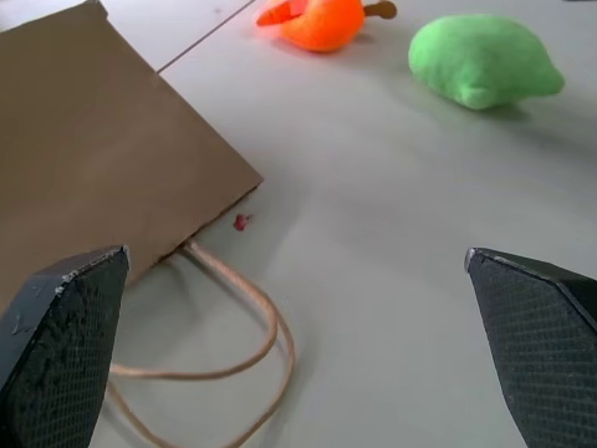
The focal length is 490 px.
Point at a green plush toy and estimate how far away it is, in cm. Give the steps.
Position in the image: (483, 60)
Edge pixels: (408, 62), (551, 62)
Apparent span = 551 - 408 = 143 px
Real span ~ 9.7 cm
Distance = focal length * real span / apparent span = 490 * 9.7 / 143 = 33.2 cm
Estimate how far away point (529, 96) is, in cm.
34.8
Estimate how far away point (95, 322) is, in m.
0.08
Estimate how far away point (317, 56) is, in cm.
40.5
